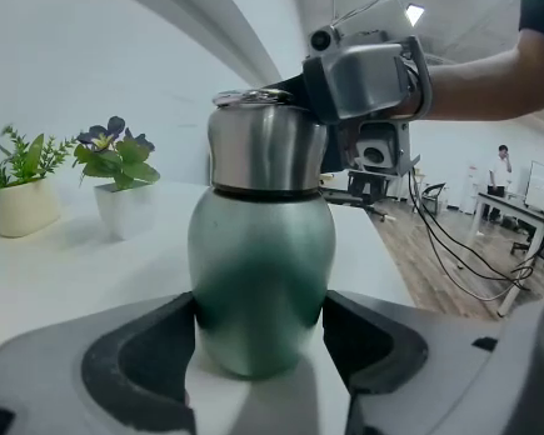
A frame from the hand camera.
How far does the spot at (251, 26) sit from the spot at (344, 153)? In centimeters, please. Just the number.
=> 101.0
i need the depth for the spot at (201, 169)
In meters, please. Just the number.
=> 0.823
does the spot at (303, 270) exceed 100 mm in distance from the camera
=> No.
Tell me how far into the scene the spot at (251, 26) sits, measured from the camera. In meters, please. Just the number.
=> 0.661
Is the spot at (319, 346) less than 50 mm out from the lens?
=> No.
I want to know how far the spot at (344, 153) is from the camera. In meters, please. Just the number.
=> 0.169
